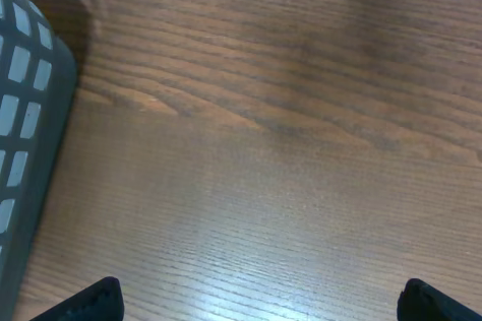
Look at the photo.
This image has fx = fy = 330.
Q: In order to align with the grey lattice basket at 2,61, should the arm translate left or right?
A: From what I can see, left.
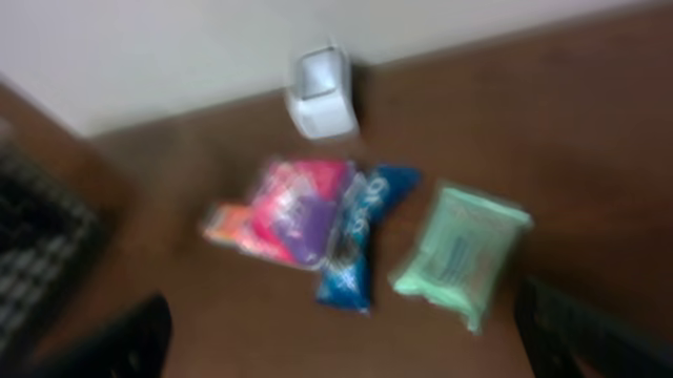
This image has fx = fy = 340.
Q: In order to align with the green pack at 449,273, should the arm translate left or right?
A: From what I can see, right.
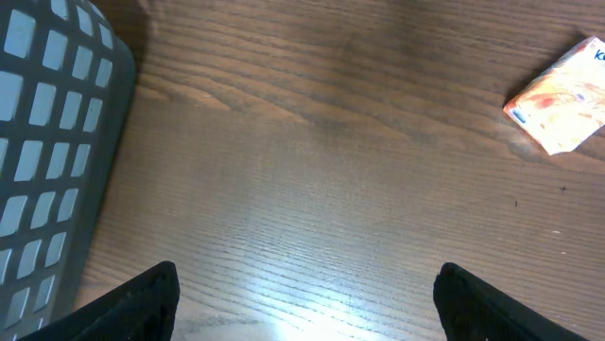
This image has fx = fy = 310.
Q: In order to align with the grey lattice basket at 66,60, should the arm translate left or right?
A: From what I can see, left.
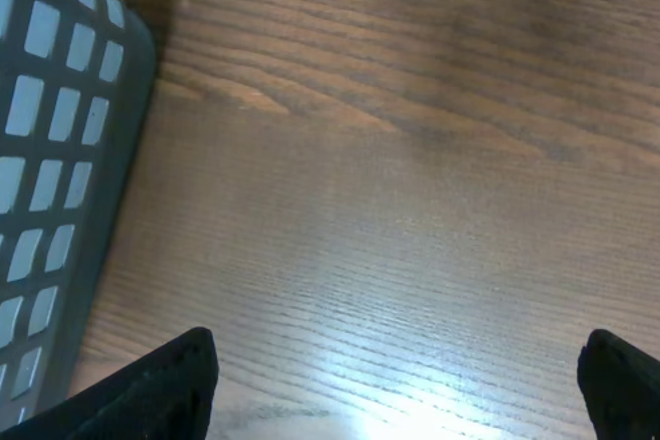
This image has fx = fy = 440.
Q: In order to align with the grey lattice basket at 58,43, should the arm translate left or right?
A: From what I can see, left.
